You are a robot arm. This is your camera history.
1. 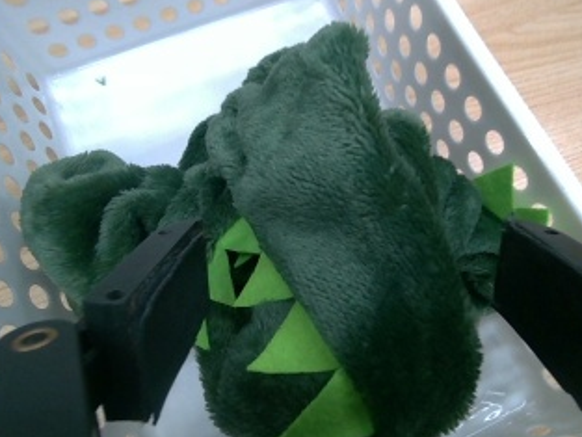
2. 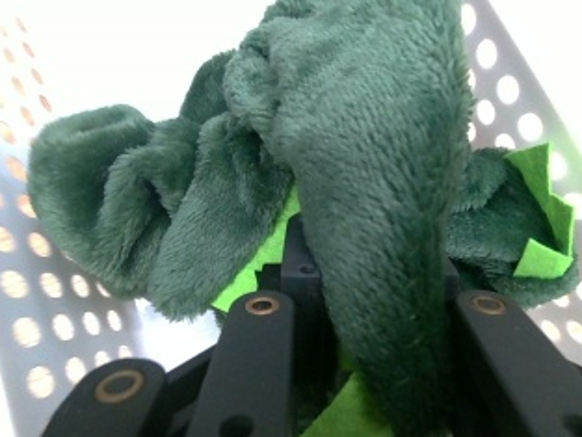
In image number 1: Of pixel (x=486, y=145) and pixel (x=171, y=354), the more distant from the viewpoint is pixel (x=486, y=145).
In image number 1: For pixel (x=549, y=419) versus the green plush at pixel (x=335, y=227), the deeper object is pixel (x=549, y=419).
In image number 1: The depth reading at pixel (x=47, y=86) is 8 inches.
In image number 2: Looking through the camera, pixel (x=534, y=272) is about 4 inches away.
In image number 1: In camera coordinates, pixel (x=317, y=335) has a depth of 3 inches.
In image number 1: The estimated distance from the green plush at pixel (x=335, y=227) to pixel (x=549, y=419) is 5 inches.
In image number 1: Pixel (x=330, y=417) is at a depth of 3 inches.
